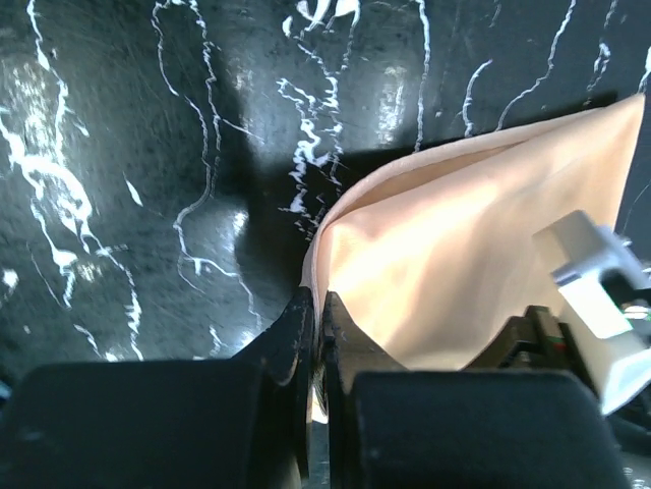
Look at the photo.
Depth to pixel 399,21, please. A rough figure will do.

16 cm

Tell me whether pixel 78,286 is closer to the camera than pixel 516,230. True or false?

True

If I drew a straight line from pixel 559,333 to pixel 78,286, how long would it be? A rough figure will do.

22 cm

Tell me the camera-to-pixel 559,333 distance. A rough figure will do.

19 cm

